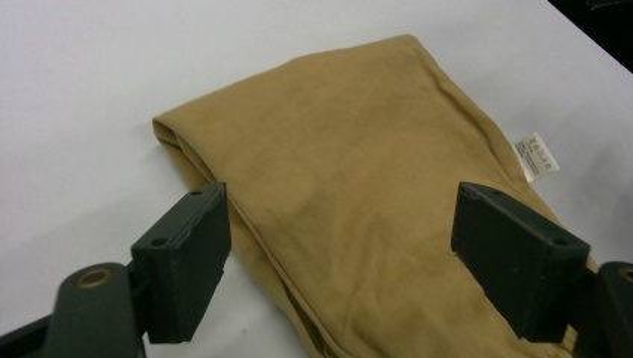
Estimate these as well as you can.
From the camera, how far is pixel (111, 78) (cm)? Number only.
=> 16.9
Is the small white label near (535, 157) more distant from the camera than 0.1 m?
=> Yep
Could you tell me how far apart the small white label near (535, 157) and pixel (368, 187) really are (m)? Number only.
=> 0.106
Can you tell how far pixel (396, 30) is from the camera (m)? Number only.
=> 0.262
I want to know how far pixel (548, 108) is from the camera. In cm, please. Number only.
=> 27.6
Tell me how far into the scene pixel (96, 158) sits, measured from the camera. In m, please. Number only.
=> 0.150
